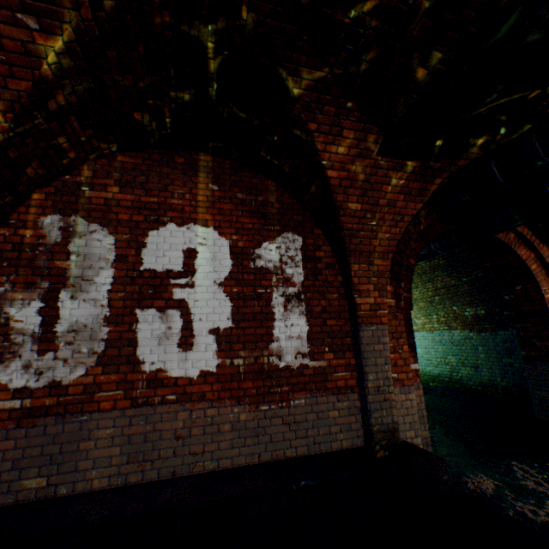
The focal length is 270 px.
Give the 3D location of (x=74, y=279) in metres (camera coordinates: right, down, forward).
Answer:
(-2.31, 0.05, 3.16)

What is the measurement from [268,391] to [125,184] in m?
3.23

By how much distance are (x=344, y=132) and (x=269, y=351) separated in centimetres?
282

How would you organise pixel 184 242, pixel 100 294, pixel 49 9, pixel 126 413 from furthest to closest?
pixel 184 242 → pixel 100 294 → pixel 126 413 → pixel 49 9

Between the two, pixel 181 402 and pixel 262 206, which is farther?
pixel 262 206

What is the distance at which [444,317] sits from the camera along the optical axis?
8.17 m

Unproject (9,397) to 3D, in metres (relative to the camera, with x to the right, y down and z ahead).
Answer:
(-2.67, 1.24, 2.76)

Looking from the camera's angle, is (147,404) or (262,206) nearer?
(147,404)

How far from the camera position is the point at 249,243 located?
3.85 meters

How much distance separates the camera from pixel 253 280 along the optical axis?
147 inches

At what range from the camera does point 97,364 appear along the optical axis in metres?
3.03

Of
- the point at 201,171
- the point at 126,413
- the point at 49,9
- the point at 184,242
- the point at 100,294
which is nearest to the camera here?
the point at 49,9

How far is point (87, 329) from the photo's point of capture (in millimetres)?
3084

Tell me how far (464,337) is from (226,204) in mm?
7522

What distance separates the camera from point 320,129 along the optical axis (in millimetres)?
3113

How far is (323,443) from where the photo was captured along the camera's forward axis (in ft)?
11.5

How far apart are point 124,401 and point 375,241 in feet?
12.3

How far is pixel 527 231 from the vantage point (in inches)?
211

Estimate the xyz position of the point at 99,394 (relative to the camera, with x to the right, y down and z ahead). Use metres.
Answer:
(-1.89, 1.30, 2.98)

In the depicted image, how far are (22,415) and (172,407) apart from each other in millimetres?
1424

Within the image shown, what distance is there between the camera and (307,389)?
360cm

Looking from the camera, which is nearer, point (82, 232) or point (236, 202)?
point (82, 232)

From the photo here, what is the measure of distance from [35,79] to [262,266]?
2871mm
